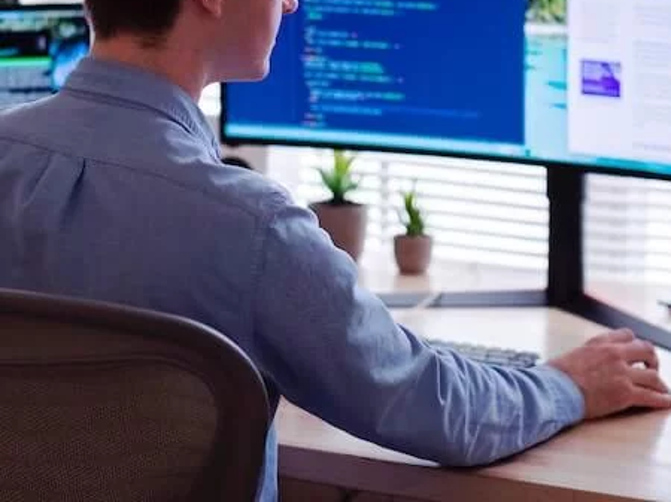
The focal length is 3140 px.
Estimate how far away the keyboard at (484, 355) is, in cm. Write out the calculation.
Edges: (432, 344), (541, 359)
Actual size ≈ 13.1 cm
Apparent size = √((541 − 432)² + (359 − 344)²) = 110 px
Distance = focal length × actual size / apparent size = 3140 × 13.1 / 110 = 373.9 cm
